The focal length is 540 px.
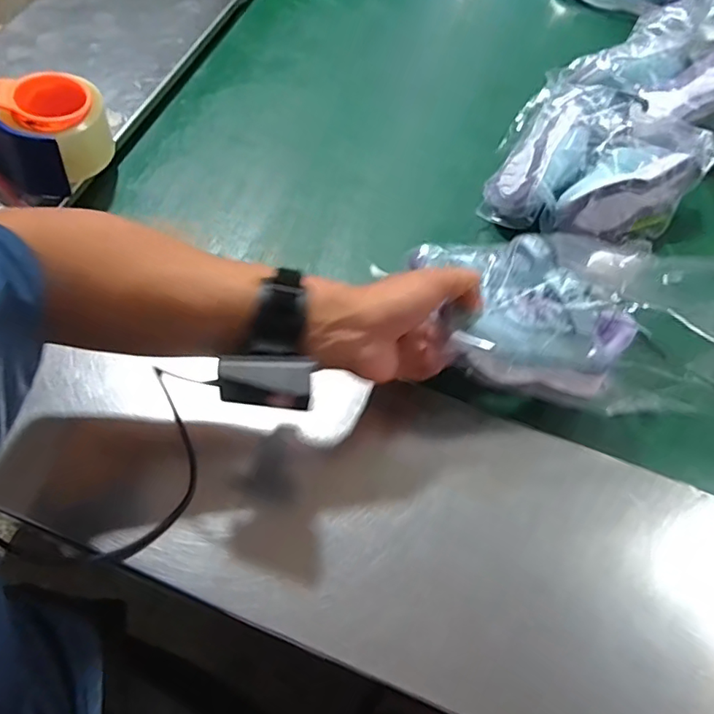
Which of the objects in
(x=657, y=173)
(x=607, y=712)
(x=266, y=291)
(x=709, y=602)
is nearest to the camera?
(x=266, y=291)

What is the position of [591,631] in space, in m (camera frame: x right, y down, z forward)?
(0.179, 0.215, 0.438)

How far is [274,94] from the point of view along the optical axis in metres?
0.733

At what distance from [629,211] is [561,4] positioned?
1.490 feet

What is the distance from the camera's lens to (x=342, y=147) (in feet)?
2.277

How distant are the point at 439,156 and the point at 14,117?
0.480 metres

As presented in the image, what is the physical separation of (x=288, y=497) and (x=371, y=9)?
0.748m

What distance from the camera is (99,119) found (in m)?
0.556

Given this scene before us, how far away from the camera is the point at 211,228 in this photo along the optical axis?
23.20 inches

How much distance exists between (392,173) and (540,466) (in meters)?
0.390

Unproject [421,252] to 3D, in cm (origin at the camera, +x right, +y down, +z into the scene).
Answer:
(5.3, -9.1, 49.6)

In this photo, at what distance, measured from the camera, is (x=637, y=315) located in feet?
1.556

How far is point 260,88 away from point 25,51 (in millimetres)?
304

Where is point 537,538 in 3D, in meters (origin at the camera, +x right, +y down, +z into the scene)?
(0.144, 0.150, 0.458)

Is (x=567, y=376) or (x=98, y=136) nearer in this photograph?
(x=567, y=376)

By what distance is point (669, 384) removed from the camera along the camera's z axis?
1.539 feet

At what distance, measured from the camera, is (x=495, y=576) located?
1.431ft

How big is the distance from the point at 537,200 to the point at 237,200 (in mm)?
332

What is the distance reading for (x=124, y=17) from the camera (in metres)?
0.726

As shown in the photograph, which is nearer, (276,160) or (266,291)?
(266,291)

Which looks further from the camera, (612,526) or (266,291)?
(612,526)

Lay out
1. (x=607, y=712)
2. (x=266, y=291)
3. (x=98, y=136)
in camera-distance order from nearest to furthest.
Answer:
(x=266, y=291) < (x=607, y=712) < (x=98, y=136)

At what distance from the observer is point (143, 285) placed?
0.353 metres
